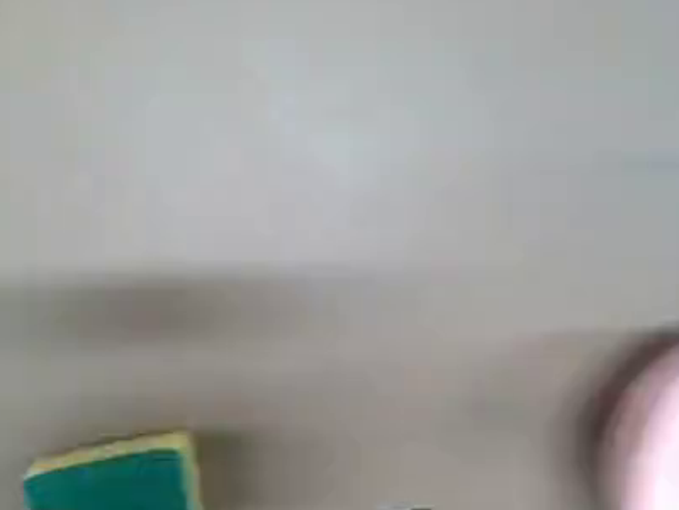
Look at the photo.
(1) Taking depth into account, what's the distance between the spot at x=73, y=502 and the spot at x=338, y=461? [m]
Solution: 0.119 m
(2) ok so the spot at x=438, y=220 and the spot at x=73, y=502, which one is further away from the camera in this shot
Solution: The spot at x=438, y=220
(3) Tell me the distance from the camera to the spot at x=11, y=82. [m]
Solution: 0.268 m
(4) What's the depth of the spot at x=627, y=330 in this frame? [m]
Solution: 0.324 m
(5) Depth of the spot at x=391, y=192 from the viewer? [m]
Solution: 0.300 m
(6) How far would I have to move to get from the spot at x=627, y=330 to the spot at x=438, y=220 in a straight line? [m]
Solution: 0.108 m
